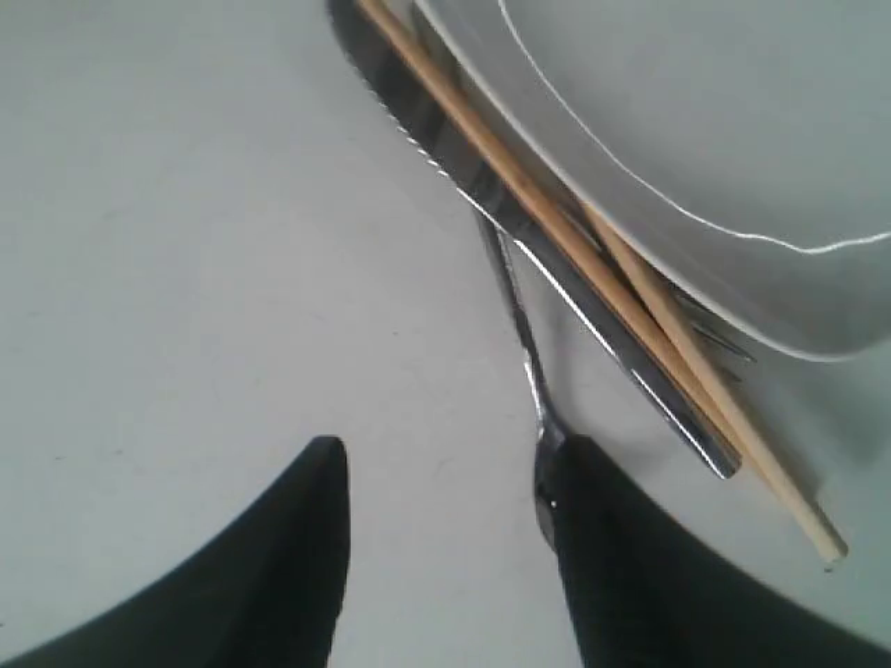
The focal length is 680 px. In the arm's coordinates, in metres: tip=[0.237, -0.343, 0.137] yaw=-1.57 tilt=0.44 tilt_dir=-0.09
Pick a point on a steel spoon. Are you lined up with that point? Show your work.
Steel spoon: at (522, 341)
Going straight down, the gripper lands at: (434, 424)
Error right in the image ≈ 0.030 m
Error up in the image ≈ 0.027 m
Image right, in the arm's axes = (cos(yaw), sin(yaw)) = (cos(-1.57), sin(-1.57)) = (0.001, -1.000)
Image up, in the arm's axes = (-sin(yaw), cos(yaw)) = (1.000, 0.001)
Move = error right × image right + error up × image up = 0.030 × (0.001, -1.000) + 0.027 × (1.000, 0.001) = (0.027, -0.030) m
Target = tip + move = (0.237, -0.343) + (0.027, -0.030) = (0.264, -0.373) m
Distance to move = √(0.027² + (-0.030)²) = 0.040 m
Lined up (within 0.02 m)? 0.040 ≥ 0.02, so no
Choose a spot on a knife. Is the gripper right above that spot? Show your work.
Knife: at (557, 266)
Going straight down, the gripper lands at: (434, 424)
Error right in the image ≈ 0.041 m
Error up in the image ≈ 0.053 m
Image right, in the arm's axes = (cos(yaw), sin(yaw)) = (cos(-1.57), sin(-1.57)) = (0.001, -1.000)
Image up, in the arm's axes = (-sin(yaw), cos(yaw)) = (1.000, 0.001)
Move = error right × image right + error up × image up = 0.041 × (0.001, -1.000) + 0.053 × (1.000, 0.001) = (0.053, -0.041) m
Target = tip + move = (0.237, -0.343) + (0.053, -0.041) = (0.290, -0.384) m
Distance to move = √(0.053² + (-0.041)²) = 0.067 m
Lined up (within 0.02 m)? 0.067 ≥ 0.02, so no
